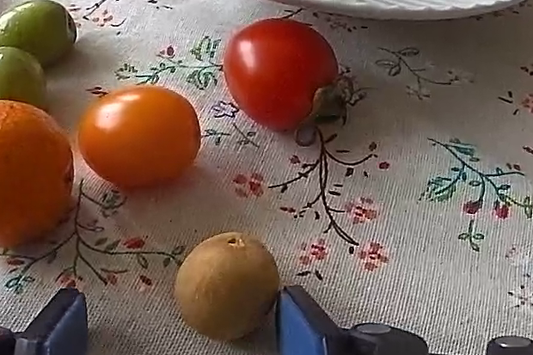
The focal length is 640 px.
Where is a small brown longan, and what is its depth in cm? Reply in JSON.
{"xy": [226, 286], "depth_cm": 15.0}
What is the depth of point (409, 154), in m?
0.20
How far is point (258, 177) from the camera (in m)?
0.20
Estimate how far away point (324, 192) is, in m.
0.19
